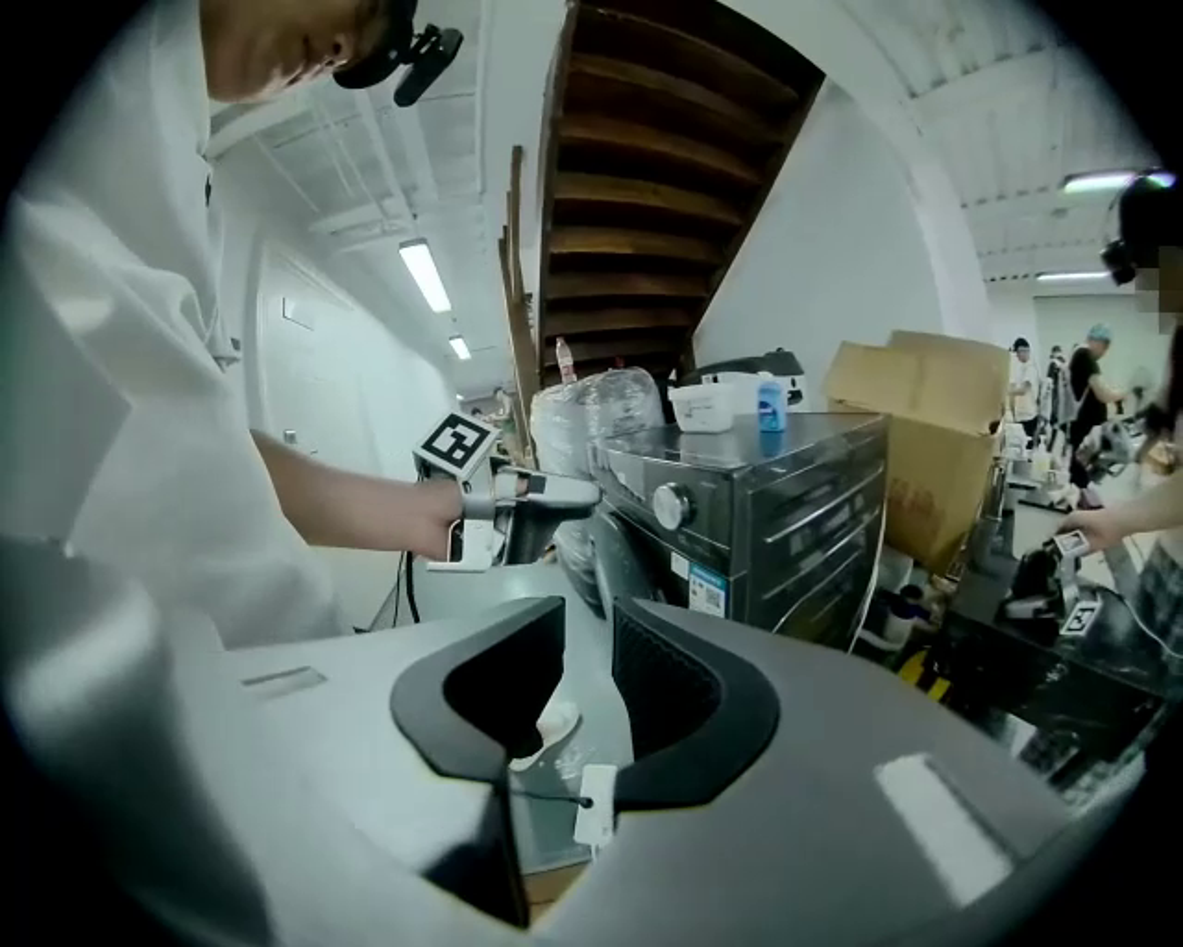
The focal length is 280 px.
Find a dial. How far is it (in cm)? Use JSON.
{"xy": [675, 502], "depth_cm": 37.1}
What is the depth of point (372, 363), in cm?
191.9
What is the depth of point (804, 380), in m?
1.241
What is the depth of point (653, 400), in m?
1.235
